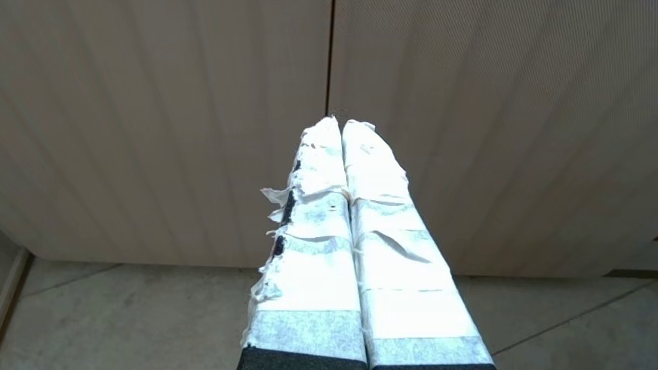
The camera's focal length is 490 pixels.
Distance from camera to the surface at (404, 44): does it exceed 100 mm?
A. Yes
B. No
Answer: A
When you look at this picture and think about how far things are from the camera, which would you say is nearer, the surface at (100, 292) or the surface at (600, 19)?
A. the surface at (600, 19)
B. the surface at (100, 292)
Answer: A
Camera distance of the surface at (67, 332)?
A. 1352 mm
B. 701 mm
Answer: B
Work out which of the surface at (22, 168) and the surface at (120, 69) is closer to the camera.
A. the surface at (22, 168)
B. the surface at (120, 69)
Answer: B
